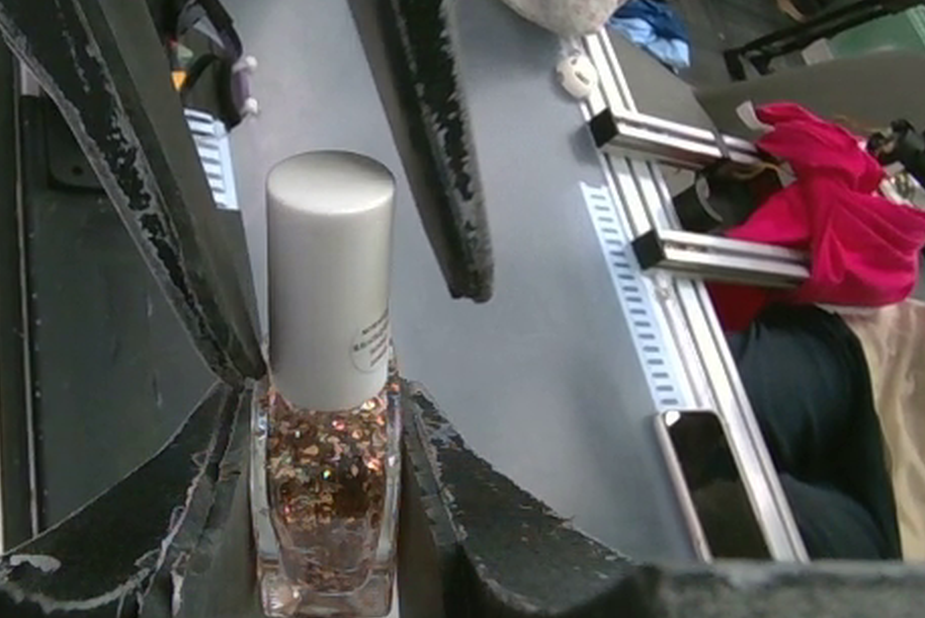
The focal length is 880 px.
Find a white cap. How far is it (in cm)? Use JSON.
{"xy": [330, 185], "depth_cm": 10.4}
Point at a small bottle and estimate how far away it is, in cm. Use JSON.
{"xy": [324, 432], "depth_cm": 11.7}
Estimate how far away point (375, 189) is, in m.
0.104
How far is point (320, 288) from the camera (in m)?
0.107
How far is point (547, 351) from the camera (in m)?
0.638
